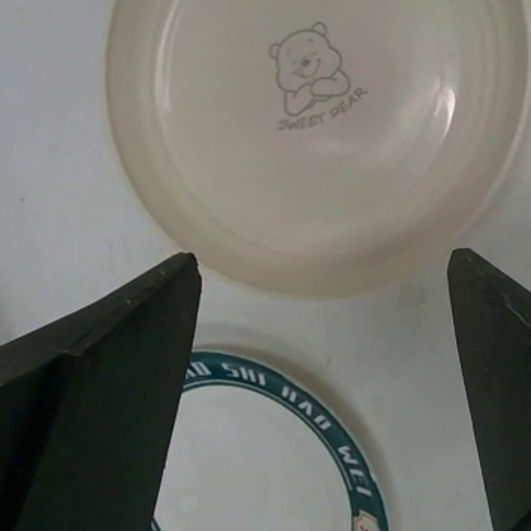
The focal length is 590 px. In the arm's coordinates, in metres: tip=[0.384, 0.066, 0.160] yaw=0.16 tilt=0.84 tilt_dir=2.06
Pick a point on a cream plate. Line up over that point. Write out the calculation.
Cream plate: pixel (319, 48)
Spot straight below the gripper: (423, 208)
Error right in the image ≈ -0.047 m
Error up in the image ≈ 0.071 m
Image right, in the arm's axes = (cos(yaw), sin(yaw)) = (cos(0.16), sin(0.16)) = (0.987, 0.159)
Image up, in the arm's axes = (-sin(yaw), cos(yaw)) = (-0.159, 0.987)
Move = error right · image right + error up · image up = -0.047 · (0.987, 0.159) + 0.071 · (-0.159, 0.987) = (-0.058, 0.063) m
New position = tip + move = (0.384, 0.066) + (-0.058, 0.063) = (0.326, 0.129) m
Length of the move = √((-0.058)² + 0.063²) = 0.086 m
Lined up already (within 0.02 m)? 0.086 ≥ 0.02, so no
